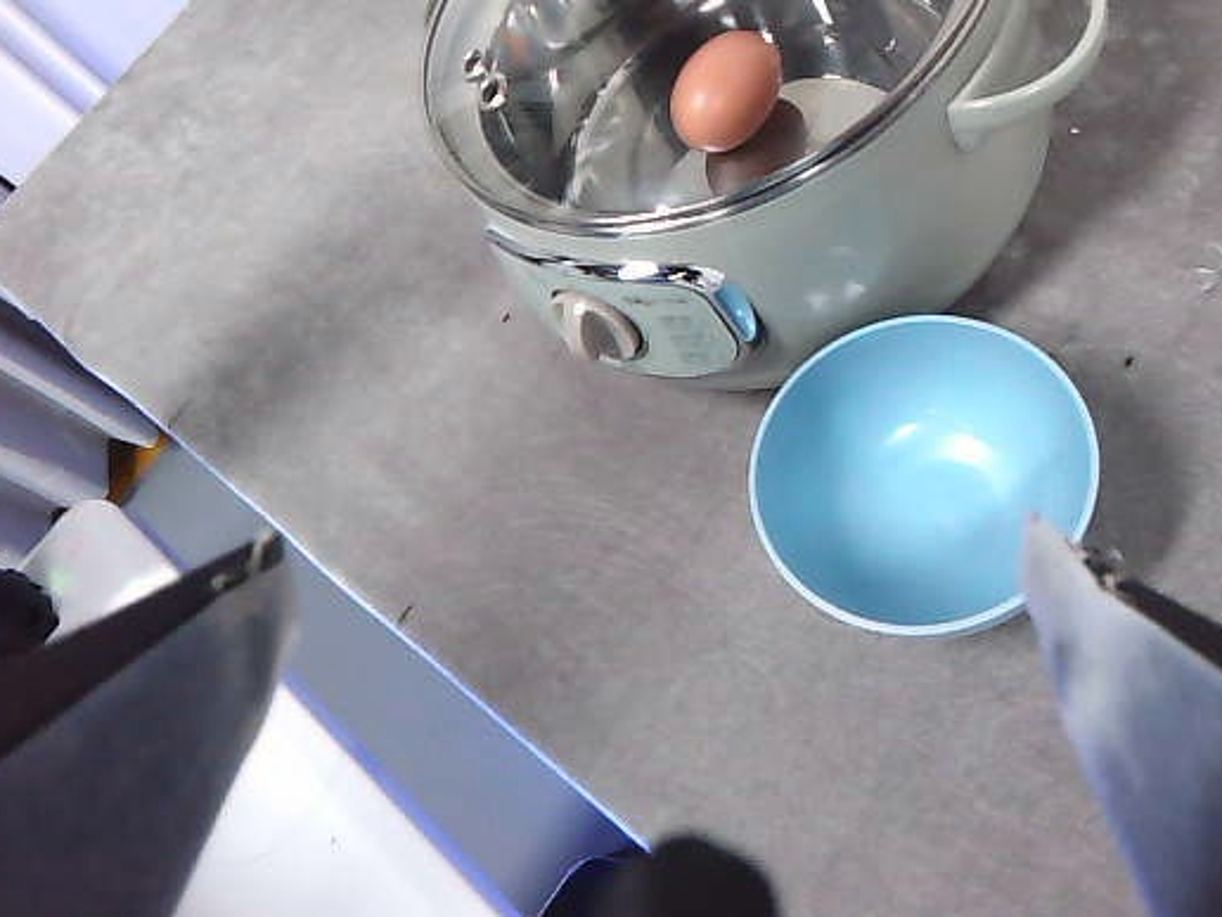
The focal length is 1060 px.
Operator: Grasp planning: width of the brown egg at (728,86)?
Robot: Best guess: 4.1 centimetres.
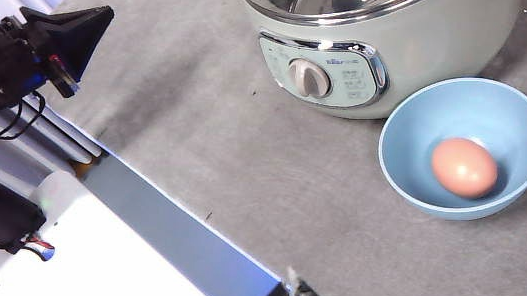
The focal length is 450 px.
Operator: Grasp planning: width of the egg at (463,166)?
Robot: Best guess: 5.4 centimetres.
